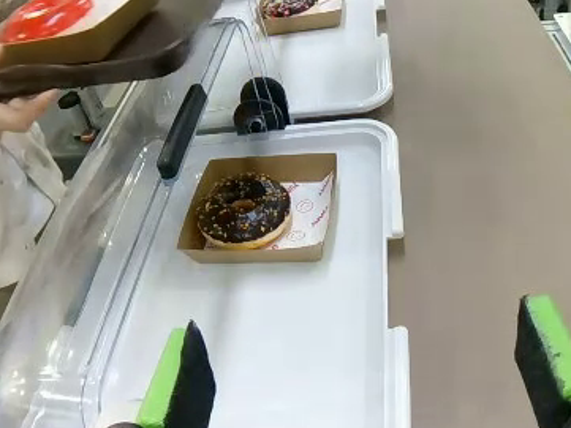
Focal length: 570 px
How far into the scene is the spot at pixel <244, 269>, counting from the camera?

0.538 metres from the camera.

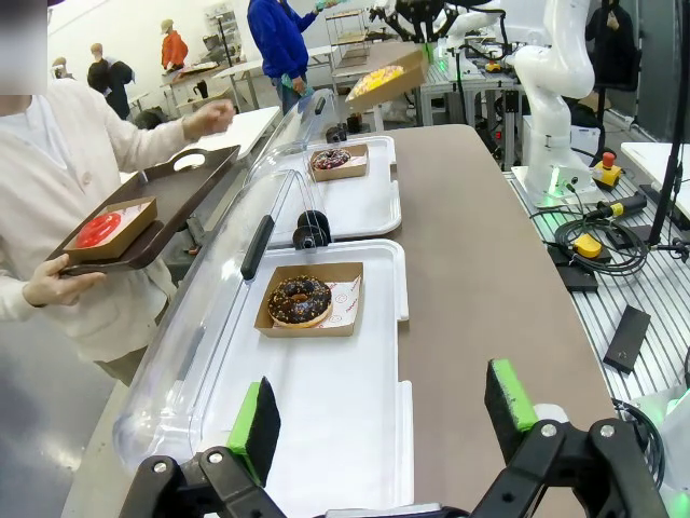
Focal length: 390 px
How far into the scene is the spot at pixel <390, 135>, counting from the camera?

1.068 metres from the camera.

